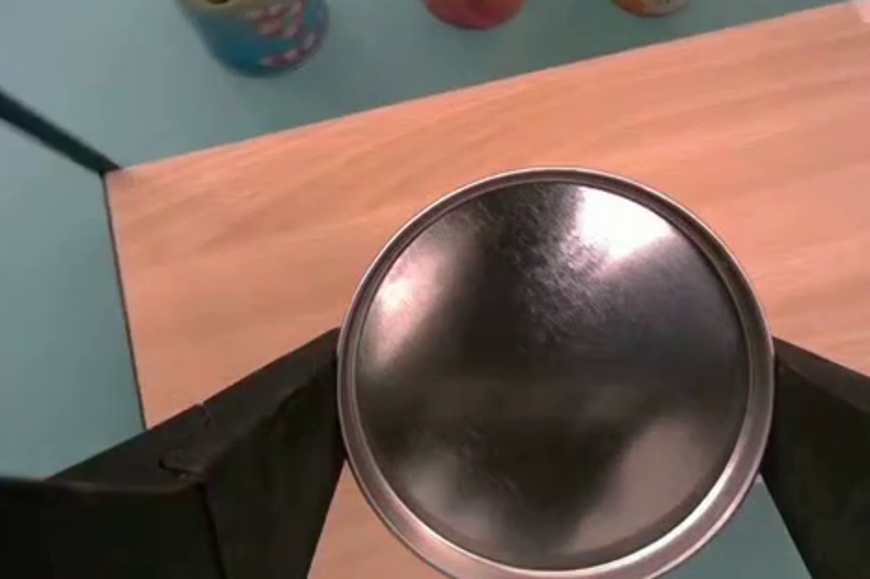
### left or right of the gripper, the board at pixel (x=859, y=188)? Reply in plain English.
The board at pixel (x=859, y=188)? right.

